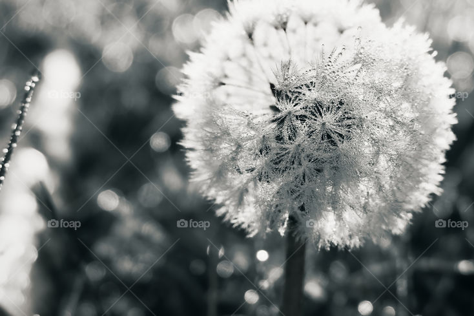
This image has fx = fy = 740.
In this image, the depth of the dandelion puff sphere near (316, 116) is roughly 112 mm.
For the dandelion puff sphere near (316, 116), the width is 43 mm.
